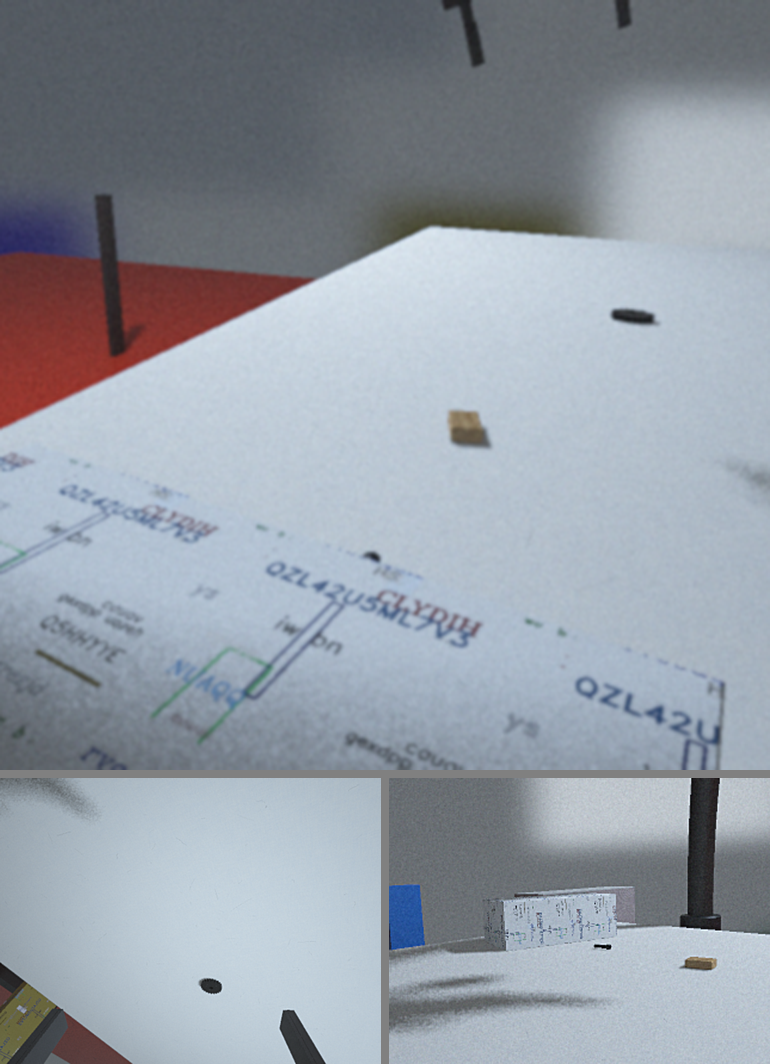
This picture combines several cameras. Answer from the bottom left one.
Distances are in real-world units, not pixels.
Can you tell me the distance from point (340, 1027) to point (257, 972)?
288 mm

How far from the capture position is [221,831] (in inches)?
11.71

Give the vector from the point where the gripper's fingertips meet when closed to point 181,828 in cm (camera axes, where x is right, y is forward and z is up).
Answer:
(-0.4, 19.7, 18.2)

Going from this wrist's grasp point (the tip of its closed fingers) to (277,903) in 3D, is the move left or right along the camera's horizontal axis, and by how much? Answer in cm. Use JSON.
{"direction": "right", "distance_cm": 15.2}

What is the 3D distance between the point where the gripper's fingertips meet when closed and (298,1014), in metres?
0.544

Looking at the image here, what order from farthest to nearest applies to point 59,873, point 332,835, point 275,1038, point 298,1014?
point 275,1038 → point 298,1014 → point 59,873 → point 332,835

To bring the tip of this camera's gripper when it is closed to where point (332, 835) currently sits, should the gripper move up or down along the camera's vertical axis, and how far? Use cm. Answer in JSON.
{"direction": "up", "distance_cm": 16.0}

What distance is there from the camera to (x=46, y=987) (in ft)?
2.300

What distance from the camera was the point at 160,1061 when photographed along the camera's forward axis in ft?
3.114

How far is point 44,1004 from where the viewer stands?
44.89 inches

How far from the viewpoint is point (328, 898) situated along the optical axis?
12.95 inches

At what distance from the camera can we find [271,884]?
13.09 inches

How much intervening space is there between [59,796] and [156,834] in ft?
0.487

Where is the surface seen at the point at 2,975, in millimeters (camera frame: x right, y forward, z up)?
(-1520, 1716, -436)

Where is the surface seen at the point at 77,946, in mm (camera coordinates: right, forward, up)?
(-283, 528, -64)

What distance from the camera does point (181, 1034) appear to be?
0.733m

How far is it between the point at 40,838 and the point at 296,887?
425 millimetres

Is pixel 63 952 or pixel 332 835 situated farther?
pixel 63 952

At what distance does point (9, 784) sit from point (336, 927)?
0.555m

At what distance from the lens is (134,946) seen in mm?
487

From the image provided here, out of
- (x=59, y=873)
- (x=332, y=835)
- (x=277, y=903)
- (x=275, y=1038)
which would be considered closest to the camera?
(x=332, y=835)

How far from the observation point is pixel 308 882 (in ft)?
1.048

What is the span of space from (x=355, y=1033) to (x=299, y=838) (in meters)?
0.546

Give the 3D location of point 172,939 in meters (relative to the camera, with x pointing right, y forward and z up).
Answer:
(-0.037, 0.449, -0.039)

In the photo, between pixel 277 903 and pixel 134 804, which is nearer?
pixel 134 804

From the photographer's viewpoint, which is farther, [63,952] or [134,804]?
[63,952]

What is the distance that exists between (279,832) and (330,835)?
0.209 feet
